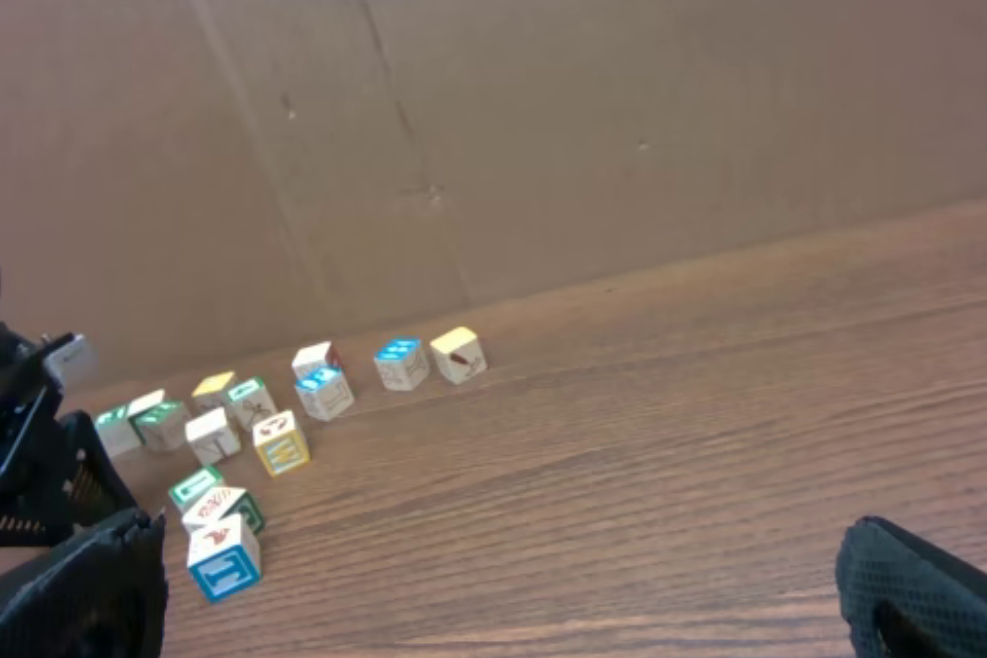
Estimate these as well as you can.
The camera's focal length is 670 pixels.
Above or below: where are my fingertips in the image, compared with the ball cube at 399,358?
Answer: Below.
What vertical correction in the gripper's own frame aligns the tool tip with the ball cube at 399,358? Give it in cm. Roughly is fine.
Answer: Down by 19 centimetres.
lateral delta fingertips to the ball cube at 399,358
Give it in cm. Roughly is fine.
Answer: Left by 10 centimetres.
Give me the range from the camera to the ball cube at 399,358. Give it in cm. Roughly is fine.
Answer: ~53 centimetres.
